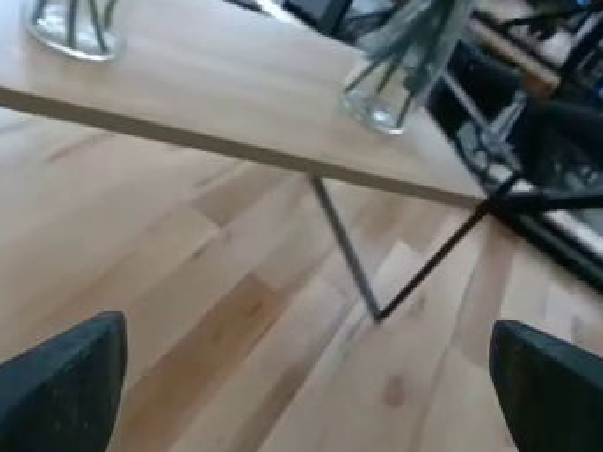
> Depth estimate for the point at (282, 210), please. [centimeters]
56.3 cm.
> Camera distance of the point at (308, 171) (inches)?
14.1 in.
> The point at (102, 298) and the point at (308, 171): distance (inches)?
6.6 in.
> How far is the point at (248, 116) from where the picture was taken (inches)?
13.8 in.
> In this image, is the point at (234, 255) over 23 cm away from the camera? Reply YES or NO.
YES.
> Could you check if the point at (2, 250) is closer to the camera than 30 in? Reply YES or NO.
YES.
